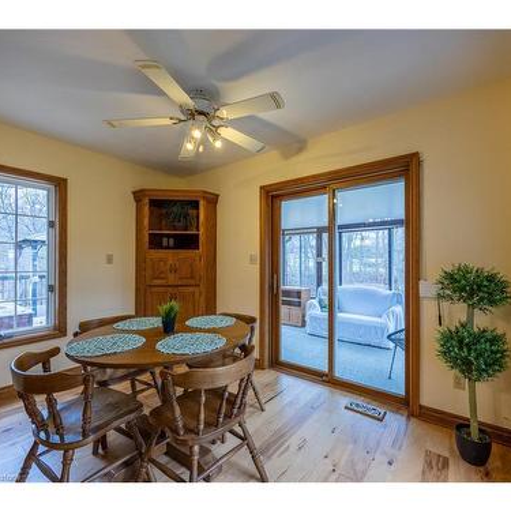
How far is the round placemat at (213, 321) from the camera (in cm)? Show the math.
Endpoints: (185, 323), (236, 320)
Real span ~ 39.4 cm
Span in pixels = sqrt((236 - 185)**2 + (323 - 320)**2) = 51 px
Focal length ~ 270 px
Distance = focal length * real span / span in pixels = 270 * 39.4 / 51 = 208.6 cm
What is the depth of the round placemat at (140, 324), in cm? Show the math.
Endpoints: (113, 325), (161, 322)
Real span ~ 36.3 cm
Span in pixels = sqrt((161 - 113)**2 + (325 - 322)**2) = 48 px
Distance = focal length * real span / span in pixels = 270 * 36.3 / 48 = 204.2 cm
